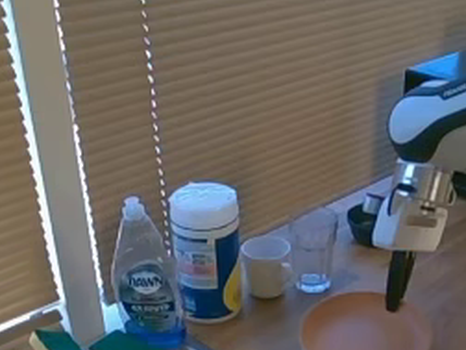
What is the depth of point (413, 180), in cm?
108.7
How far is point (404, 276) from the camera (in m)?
1.136
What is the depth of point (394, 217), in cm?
104.7
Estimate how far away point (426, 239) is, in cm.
115.6
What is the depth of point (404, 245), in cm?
108.6
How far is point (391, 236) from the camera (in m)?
1.047
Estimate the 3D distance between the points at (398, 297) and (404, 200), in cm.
16.5
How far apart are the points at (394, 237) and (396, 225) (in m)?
0.019
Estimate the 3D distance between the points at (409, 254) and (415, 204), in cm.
8.7
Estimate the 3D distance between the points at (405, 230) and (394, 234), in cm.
3.8
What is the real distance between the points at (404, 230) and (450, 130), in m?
0.185
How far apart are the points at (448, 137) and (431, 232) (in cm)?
24.5
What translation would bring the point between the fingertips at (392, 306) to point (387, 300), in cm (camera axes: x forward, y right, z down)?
-0.5, -0.9, -0.9
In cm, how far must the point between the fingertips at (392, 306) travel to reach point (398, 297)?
2.3
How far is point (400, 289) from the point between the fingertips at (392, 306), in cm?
3.4
